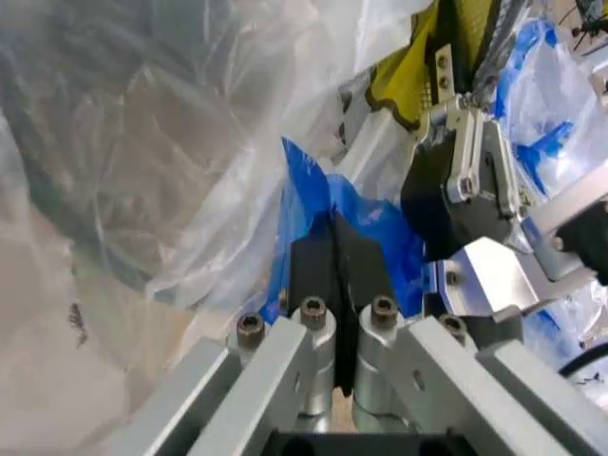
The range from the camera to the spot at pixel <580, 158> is 62.1 cm.
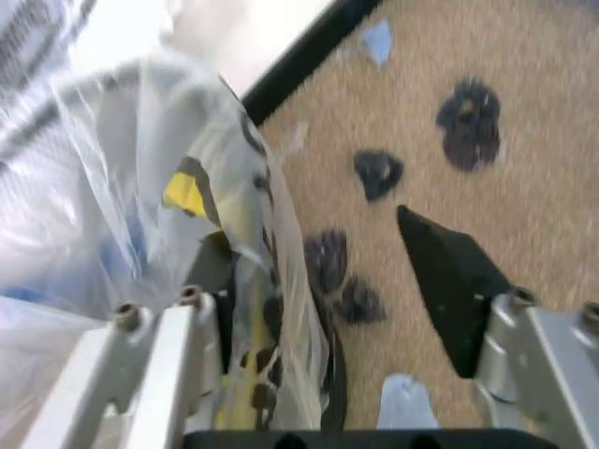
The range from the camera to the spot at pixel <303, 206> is 41.2 cm.
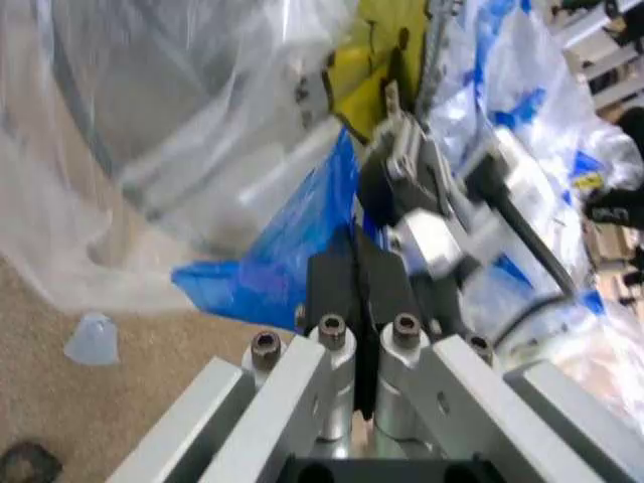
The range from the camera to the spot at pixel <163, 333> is 48.2 cm.
